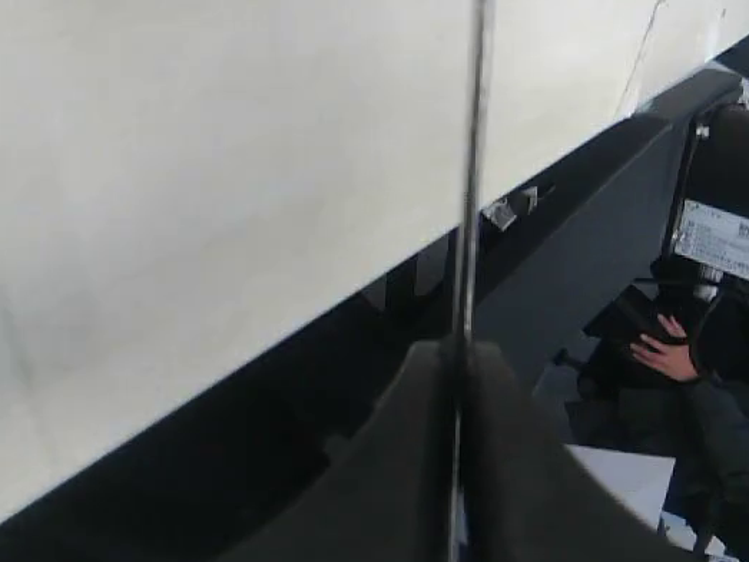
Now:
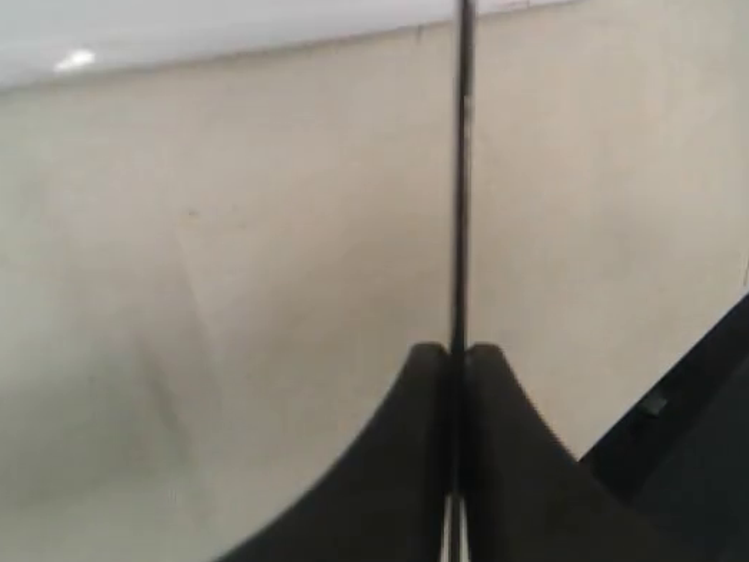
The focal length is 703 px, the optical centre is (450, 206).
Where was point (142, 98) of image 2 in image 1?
out of view
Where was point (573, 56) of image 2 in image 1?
out of view
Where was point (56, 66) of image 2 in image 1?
out of view
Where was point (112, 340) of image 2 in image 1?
out of view
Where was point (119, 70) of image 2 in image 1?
out of view
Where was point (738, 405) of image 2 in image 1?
[589, 227]
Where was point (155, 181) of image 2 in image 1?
out of view
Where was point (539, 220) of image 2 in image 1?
out of view
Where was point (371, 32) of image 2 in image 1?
out of view
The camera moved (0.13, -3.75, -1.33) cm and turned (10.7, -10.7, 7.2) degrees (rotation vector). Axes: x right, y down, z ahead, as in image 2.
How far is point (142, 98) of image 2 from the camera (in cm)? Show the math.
In image 1: out of view, so can't triangulate
Depth ≈ 14.1 cm
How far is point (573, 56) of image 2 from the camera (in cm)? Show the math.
In image 1: out of view, so can't triangulate
Depth ≈ 24.4 cm
